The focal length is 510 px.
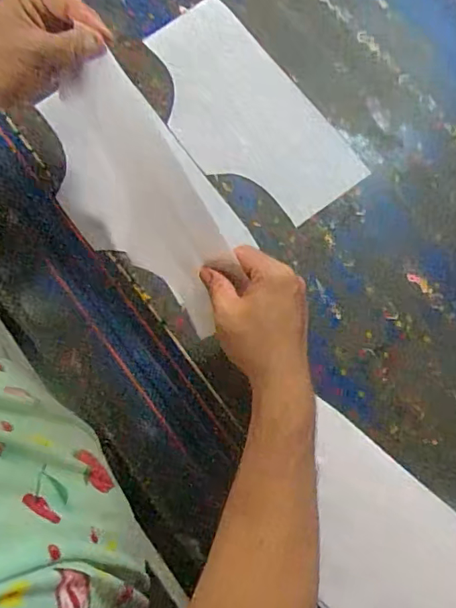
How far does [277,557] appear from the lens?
367 mm

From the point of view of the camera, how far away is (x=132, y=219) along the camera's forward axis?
567mm

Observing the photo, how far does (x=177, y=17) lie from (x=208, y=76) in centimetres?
9.0

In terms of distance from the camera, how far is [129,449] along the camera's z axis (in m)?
0.564

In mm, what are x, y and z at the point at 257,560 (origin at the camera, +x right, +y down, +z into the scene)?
(21, 184, 367)

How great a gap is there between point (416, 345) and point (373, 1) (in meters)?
0.422

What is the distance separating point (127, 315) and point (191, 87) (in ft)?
0.972

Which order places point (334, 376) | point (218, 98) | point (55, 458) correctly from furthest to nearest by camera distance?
point (218, 98) > point (334, 376) > point (55, 458)

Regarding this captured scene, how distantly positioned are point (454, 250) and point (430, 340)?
108 mm

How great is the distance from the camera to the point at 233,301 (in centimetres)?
44.3

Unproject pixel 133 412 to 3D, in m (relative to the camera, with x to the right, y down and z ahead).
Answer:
(-0.104, 0.120, 0.566)

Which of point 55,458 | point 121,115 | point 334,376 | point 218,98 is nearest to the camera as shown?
point 55,458

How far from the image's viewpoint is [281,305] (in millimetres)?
425

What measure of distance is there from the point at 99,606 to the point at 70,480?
0.308ft

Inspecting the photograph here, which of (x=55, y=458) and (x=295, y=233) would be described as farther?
(x=295, y=233)

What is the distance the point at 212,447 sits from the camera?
548mm

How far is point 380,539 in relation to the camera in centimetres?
52.7

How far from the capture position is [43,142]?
0.618 m

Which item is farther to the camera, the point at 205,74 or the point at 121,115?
the point at 205,74

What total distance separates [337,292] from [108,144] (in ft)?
0.962

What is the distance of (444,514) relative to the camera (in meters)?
0.521

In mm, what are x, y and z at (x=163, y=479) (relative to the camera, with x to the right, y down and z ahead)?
(-69, 190, 554)
